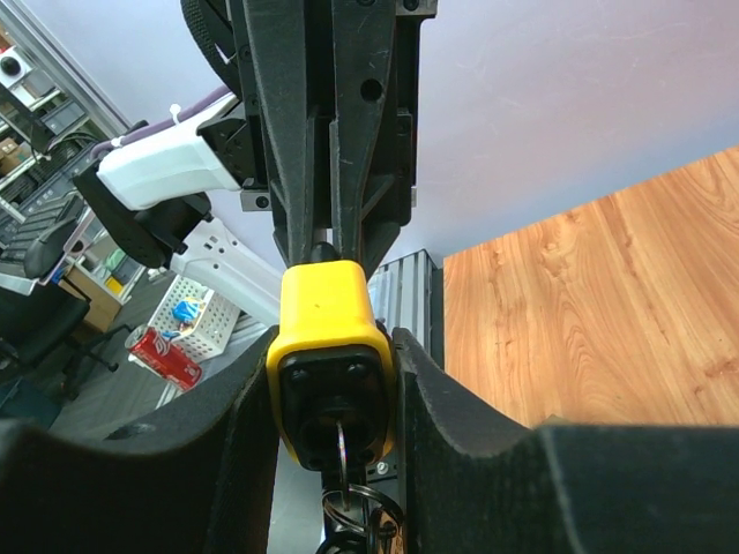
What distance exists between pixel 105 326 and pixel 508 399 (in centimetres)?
387.2

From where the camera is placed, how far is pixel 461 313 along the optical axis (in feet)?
2.310

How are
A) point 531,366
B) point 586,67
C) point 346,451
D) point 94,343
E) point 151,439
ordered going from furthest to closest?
point 94,343
point 586,67
point 531,366
point 346,451
point 151,439

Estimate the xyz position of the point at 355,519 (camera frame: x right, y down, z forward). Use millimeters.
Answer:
(-3, 56, 114)

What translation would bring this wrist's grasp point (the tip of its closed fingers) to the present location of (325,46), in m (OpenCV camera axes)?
(-0.008, -0.102, 0.029)

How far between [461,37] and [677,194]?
0.346 meters

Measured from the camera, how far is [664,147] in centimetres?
69.8

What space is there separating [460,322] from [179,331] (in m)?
0.647

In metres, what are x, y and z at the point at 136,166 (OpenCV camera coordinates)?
(-0.197, -0.093, 0.416)

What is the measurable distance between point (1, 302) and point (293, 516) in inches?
143.02

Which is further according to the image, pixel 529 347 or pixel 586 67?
pixel 586 67

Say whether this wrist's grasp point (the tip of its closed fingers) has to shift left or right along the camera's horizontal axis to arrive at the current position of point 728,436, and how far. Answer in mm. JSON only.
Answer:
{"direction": "right", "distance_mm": 33}

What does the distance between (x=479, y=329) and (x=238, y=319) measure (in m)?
0.560

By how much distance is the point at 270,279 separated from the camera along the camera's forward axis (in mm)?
538

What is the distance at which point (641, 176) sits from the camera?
0.730 m

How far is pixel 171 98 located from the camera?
71.5cm

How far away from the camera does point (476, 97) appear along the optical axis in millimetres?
684

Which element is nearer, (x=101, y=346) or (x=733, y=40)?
(x=733, y=40)

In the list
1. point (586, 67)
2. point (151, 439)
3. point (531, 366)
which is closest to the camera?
point (151, 439)

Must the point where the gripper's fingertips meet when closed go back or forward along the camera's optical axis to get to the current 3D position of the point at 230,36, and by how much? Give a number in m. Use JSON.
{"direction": "forward", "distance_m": 0.122}

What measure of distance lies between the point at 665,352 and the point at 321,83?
1.567 ft

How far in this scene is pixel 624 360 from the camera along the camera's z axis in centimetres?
52.3

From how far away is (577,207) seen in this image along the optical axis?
2.392ft

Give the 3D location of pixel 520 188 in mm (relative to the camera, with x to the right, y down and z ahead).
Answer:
(231, -135, 762)

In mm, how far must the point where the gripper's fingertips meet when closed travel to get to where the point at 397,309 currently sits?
640

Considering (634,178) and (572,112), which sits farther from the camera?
(634,178)

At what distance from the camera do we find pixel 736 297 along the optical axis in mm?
504
